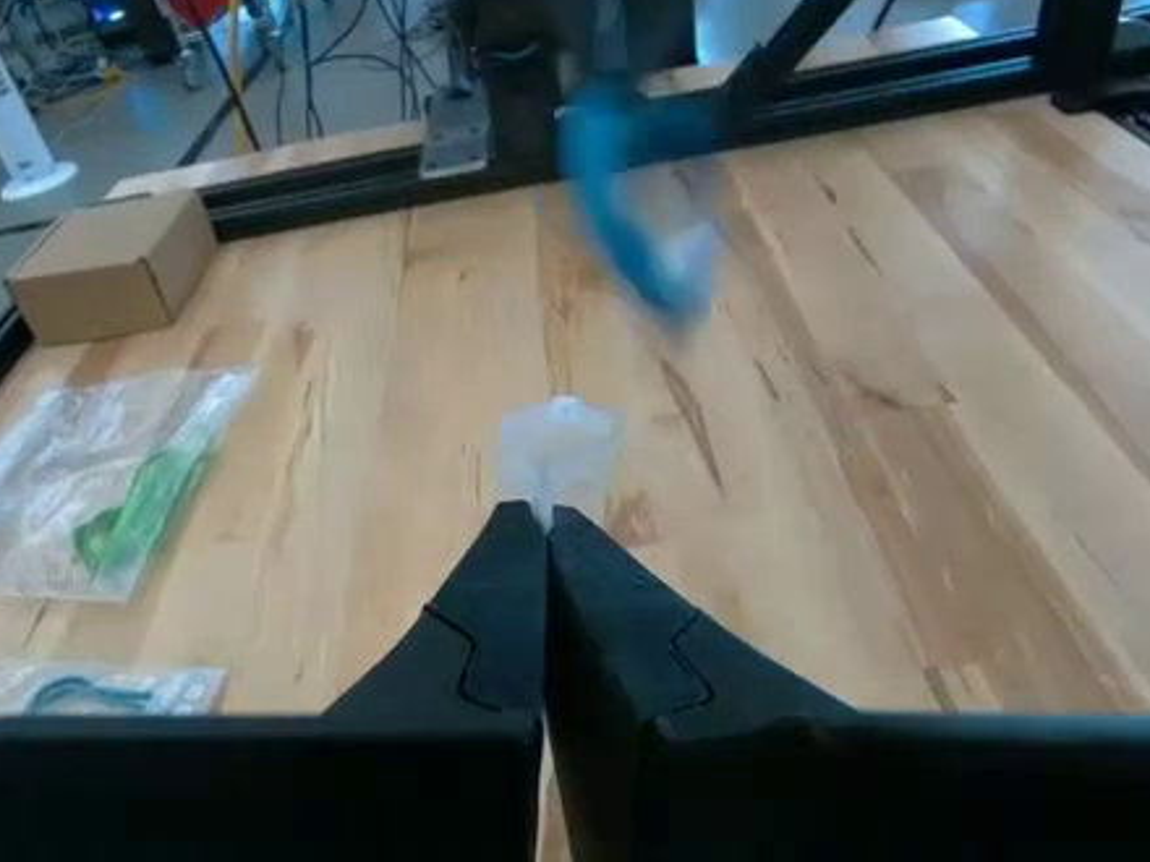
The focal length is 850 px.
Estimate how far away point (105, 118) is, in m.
3.580
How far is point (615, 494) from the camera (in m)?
0.362
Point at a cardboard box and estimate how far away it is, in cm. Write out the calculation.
Pixel: (103, 283)
Edge pixels: (8, 291), (213, 250)
Size in the image = sqrt((213 - 8)^2 + (291 - 250)^2) = 209 px
Actual size: about 13.9 cm
Depth = focal length * actual size / size in the image = 850 * 13.9 / 209 = 56.5 cm
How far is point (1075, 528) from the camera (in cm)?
30.2
